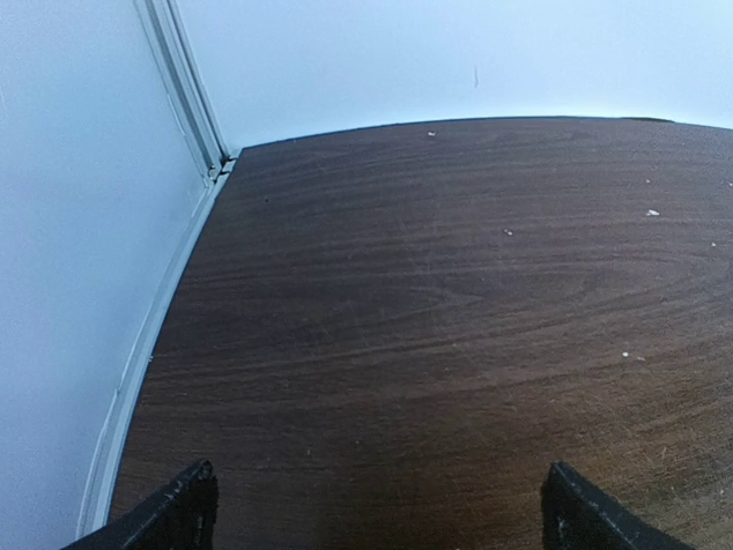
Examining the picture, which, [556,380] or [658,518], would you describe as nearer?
[658,518]

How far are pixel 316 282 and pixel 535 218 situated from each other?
15.6 centimetres

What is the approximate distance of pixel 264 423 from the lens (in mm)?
179

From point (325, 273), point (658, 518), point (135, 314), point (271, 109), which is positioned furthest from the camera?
point (271, 109)

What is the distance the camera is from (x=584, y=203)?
257mm

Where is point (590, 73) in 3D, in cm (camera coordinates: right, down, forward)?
(25.0, -23.0, 35.0)

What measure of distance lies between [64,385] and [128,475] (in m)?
0.082

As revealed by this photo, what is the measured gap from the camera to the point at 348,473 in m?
0.156

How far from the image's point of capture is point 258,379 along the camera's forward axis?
197 mm

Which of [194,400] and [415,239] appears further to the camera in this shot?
[415,239]

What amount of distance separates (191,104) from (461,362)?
0.387 meters

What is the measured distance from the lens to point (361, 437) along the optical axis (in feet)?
0.549

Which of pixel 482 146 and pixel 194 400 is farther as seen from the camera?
pixel 482 146

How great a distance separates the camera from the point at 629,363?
6.55 inches

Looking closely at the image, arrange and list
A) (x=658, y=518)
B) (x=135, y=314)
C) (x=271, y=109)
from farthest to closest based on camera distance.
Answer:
(x=271, y=109)
(x=135, y=314)
(x=658, y=518)

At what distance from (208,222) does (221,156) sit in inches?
6.21

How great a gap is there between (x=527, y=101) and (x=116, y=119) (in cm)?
41.5

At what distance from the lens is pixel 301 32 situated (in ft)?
1.124

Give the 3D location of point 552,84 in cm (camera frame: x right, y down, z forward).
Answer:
(20.5, -21.5, 36.7)

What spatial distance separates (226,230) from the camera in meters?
0.298

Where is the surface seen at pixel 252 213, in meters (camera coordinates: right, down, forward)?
(-0.094, -0.051, 0.309)

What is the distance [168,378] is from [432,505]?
163mm

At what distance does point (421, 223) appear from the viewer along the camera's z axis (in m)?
0.266
